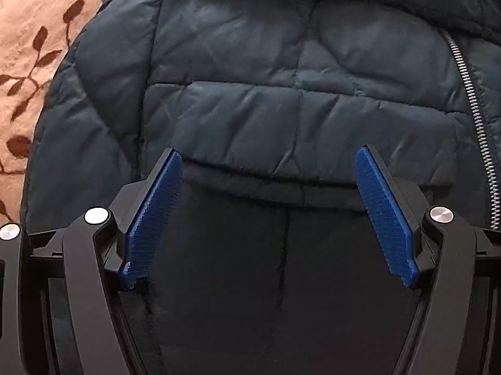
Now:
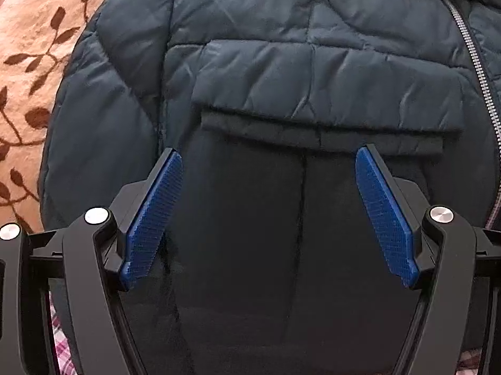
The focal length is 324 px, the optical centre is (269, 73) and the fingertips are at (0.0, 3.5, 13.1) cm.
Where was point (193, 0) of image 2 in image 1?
[175, 33]
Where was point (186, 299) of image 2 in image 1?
[168, 338]
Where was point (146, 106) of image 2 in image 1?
[126, 147]
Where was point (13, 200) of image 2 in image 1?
out of view
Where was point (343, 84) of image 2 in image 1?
[331, 135]
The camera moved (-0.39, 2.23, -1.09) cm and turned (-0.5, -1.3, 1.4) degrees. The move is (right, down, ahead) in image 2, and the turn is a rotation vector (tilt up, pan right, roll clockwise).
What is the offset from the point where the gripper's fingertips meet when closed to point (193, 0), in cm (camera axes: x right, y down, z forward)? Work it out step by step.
Same point in image 1: (175, 33)
Lens distortion: small
Without the rotation = (175, 33) rotated by (0.5, 1.3, -1.4) degrees = (182, 33)
Disparity in y = 33 - 0 = 33 px
Pixels from centre = 33 - 73 = -40 px
Depth = (focal length × move down - pixels from centre × move ahead) / disparity = (324 × 2.23 - (-40) × (-1.09)) / 33 = (722.52 - 43.6) / 33 = 678.92 / 33 = 20.6 cm
Right of the camera ≈ -5.0 cm
Down from the camera ≈ -4.8 cm
From the fingertips = (right, down, depth) - fingertips = (-5.0, -4.8, 20.6) - (0.0, 3.5, 13.1) = (-5.0, -8.3, 7.5) cm
Between the fingers? no
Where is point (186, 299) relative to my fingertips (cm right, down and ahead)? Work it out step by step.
Same point in image 1: (168, 338)
Lens distortion: too large to triangulate
Depth by eye ≈ 13.6 cm
Right of the camera ≈ -4.4 cm
Down from the camera ≈ 11.9 cm
From the fingertips = (right, down, depth) - fingertips = (-4.4, 11.9, 13.6) - (0.0, 3.5, 13.1) = (-4.4, 8.4, 0.5) cm
Between the fingers? no
